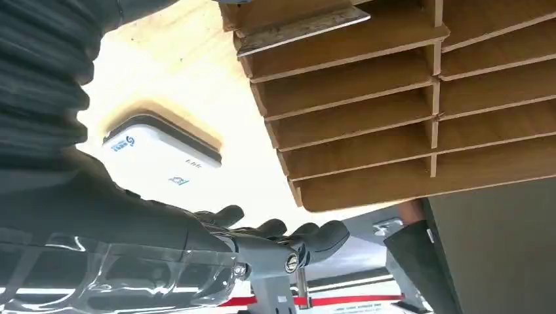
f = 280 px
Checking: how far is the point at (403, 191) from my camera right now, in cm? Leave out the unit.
21.0
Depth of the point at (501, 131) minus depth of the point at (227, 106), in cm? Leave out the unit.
-13.7
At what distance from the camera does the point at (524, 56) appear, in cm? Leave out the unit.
14.7
